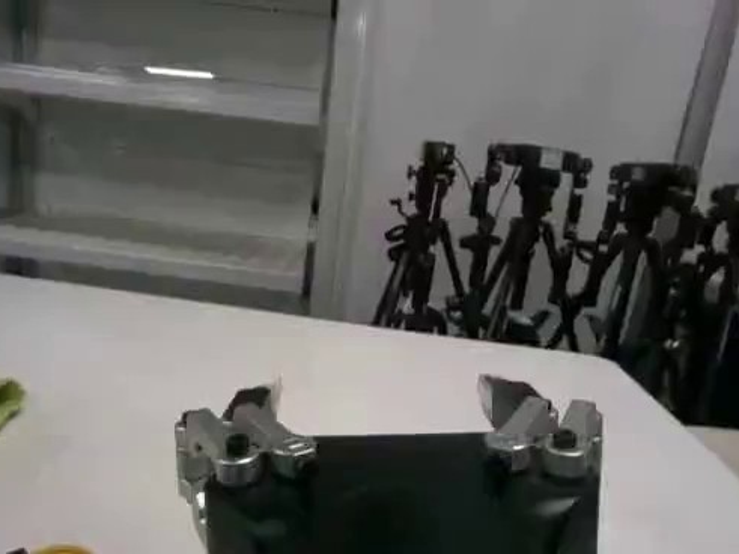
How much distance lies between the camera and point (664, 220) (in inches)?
47.67

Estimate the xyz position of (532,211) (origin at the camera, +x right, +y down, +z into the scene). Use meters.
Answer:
(0.400, -0.161, 1.226)

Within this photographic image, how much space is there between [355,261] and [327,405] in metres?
1.193

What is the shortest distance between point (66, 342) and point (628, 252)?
119.3cm

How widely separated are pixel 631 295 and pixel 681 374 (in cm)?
26.3

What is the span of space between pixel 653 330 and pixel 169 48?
57.87 inches

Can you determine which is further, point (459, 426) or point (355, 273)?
point (355, 273)

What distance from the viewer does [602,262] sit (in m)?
1.322

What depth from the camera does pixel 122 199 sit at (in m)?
1.471

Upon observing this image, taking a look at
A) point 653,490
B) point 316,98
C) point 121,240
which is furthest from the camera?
point 316,98

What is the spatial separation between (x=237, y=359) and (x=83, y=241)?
88.9cm

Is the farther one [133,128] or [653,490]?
[133,128]

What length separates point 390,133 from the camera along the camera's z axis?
5.111ft

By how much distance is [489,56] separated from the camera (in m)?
1.518

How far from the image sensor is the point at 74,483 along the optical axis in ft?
0.979

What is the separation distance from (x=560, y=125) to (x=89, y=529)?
161.1 cm

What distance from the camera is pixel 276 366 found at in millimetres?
500

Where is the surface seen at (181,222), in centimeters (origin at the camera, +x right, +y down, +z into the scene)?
(-55.7, -16.2, 147.8)

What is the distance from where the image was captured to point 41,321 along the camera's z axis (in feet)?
1.776

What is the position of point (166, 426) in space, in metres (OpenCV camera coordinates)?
(-0.152, 0.112, 0.370)

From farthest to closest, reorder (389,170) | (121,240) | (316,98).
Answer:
(389,170), (316,98), (121,240)

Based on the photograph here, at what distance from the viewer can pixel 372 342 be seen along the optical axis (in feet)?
1.972

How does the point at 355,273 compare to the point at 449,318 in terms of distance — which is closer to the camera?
the point at 449,318
